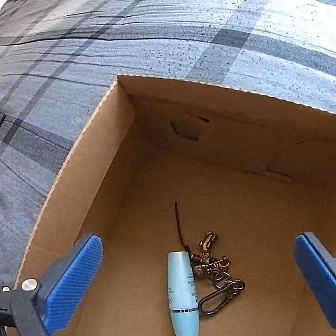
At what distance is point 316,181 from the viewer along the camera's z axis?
0.206 metres

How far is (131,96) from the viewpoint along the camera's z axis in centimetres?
20.5

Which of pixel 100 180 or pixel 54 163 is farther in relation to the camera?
pixel 54 163

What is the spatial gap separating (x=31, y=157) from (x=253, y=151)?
0.322m

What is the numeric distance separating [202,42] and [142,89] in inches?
9.29

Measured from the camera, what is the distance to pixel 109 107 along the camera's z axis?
19.1cm

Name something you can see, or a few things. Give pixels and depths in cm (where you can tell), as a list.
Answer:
- black cord (177,221)
- light blue bottle (182,294): 18.3 cm
- open cardboard box (83,162): 17.5 cm

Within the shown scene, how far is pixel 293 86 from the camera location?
0.925 feet

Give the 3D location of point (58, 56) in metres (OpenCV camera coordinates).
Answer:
(-0.260, -0.250, 0.452)

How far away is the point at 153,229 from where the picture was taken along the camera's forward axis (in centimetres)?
23.9

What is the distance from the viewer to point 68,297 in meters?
0.075

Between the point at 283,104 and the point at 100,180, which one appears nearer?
the point at 283,104

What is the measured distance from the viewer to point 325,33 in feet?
1.063

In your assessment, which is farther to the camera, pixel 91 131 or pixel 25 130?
pixel 25 130

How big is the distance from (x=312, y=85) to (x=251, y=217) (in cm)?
21.8

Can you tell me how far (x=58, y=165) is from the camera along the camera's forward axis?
30.7 centimetres

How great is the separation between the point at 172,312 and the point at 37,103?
0.411 meters

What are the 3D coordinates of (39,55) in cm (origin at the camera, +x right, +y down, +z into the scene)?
(-33.7, -28.0, 48.0)
